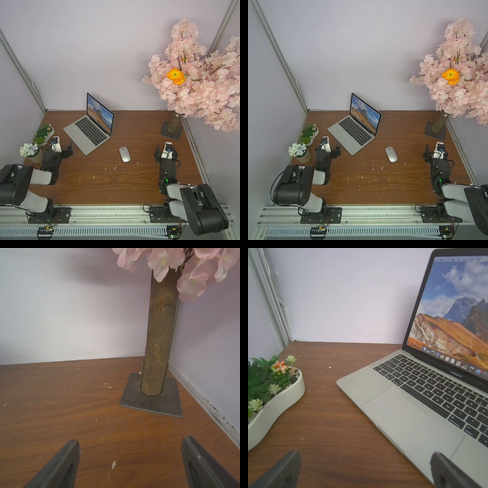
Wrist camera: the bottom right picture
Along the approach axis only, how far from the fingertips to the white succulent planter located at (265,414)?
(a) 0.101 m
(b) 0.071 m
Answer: a
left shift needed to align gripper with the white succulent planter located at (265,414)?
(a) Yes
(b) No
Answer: a
